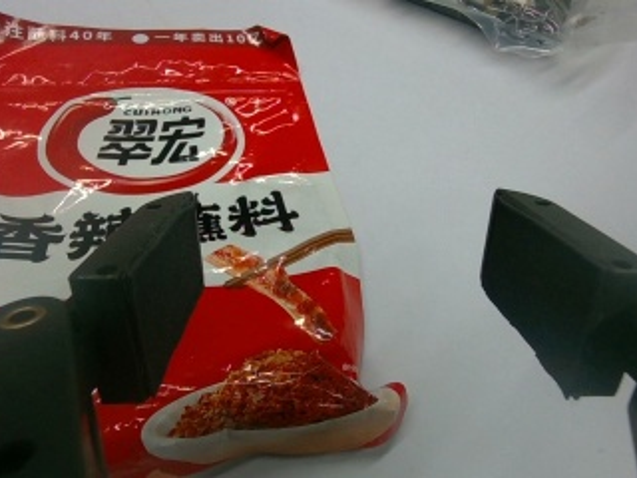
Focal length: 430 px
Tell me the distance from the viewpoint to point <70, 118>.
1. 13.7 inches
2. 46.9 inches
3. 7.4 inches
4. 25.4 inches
3
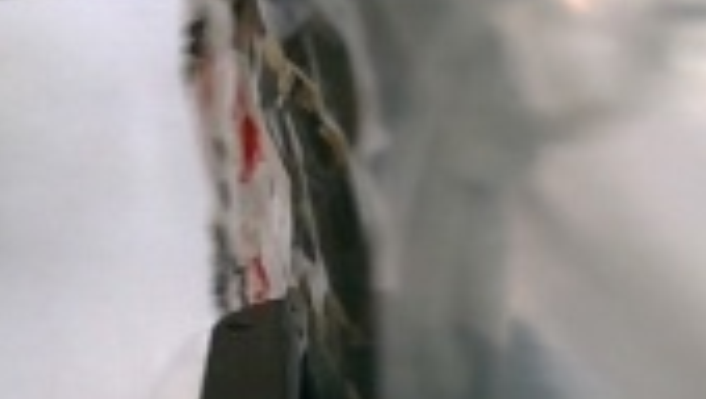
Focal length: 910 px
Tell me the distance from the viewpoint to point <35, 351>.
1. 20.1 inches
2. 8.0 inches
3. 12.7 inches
3
